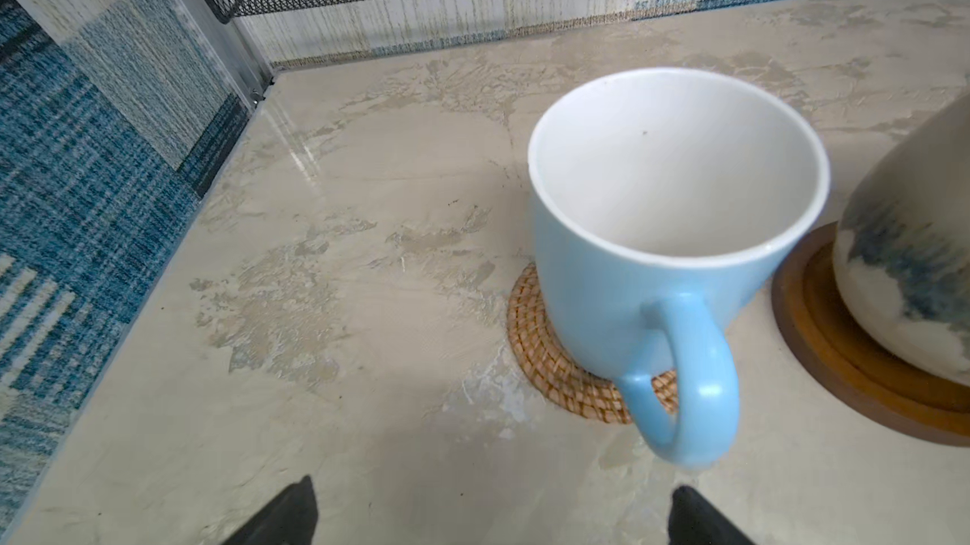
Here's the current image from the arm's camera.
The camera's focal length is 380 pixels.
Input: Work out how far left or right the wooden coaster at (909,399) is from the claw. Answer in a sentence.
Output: Measured left/right from the fingertips, the wooden coaster at (909,399) sits 17.2 centimetres right.
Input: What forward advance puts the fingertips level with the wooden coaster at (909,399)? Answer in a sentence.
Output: The gripper's remaining advance to be level with the wooden coaster at (909,399) is 5.9 centimetres.
